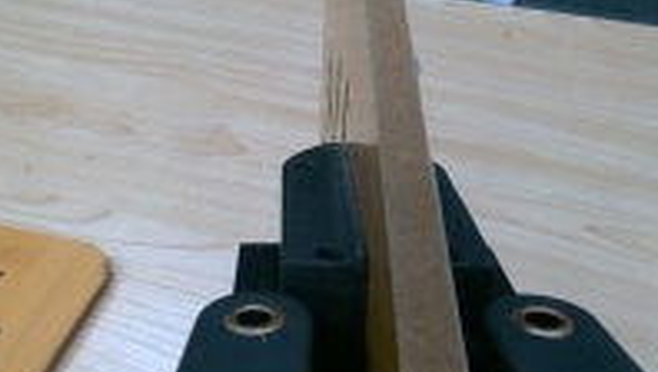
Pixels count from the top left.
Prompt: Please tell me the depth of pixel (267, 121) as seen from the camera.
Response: Somewhere near 39.8 cm.

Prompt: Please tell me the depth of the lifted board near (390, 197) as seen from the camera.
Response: Somewhere near 7.6 cm.

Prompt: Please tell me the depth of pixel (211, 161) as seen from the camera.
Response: Somewhere near 37.8 cm.

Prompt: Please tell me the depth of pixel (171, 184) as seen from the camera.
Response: Somewhere near 36.8 cm.

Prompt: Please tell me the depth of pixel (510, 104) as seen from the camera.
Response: Somewhere near 39.5 cm.

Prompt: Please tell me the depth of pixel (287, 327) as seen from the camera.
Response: Somewhere near 7.2 cm.

